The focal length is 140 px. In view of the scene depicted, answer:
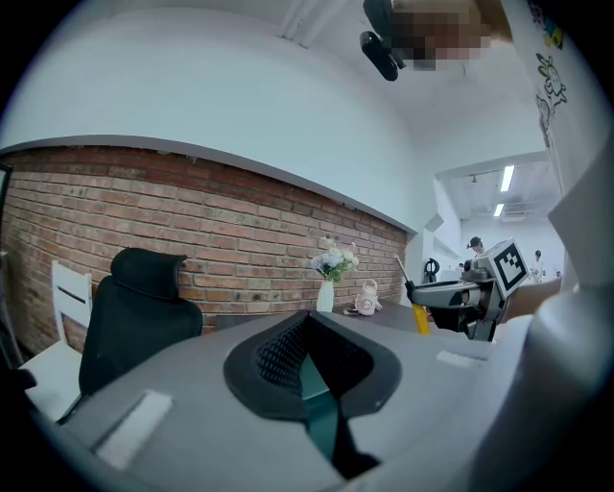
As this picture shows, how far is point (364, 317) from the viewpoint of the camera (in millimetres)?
722

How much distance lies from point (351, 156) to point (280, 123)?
0.463 metres

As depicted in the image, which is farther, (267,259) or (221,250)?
(267,259)

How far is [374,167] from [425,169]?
104.6 centimetres

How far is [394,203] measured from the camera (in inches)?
41.19

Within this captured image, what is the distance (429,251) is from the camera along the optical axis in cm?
134.7

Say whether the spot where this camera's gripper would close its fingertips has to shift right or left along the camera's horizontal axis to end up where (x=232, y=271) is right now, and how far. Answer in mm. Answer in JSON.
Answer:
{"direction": "left", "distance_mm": 339}

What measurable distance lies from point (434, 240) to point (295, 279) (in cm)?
222.9

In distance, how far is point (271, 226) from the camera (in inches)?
27.02

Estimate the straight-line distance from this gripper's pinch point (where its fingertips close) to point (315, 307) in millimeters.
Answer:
775

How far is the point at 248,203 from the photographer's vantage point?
63.2 centimetres

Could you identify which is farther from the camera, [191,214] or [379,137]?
[379,137]

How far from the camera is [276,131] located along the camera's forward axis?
0.558 metres

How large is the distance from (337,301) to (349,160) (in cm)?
88.2

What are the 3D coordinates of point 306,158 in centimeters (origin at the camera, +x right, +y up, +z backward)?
(-0.5, 40.5, -63.6)

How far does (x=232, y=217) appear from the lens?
1.956 ft

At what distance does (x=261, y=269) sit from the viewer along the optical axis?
659 mm

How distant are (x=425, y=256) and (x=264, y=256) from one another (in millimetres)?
1580

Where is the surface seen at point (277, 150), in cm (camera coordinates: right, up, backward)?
(-13.0, 40.2, -56.2)

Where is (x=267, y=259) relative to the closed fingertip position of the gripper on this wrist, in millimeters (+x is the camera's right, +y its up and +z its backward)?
(-200, -29, -564)

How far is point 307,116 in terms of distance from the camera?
2.097ft

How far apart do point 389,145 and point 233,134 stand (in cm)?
130.1

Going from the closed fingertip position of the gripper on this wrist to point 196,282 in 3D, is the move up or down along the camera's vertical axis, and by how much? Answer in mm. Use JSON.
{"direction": "down", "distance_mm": 117}

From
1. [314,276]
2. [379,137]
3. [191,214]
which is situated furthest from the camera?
[379,137]

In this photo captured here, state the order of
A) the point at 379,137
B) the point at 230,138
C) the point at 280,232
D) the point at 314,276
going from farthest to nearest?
the point at 379,137, the point at 314,276, the point at 280,232, the point at 230,138

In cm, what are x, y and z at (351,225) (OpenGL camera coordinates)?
(30.3, 12.0, -96.8)

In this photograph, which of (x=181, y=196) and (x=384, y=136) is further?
(x=384, y=136)
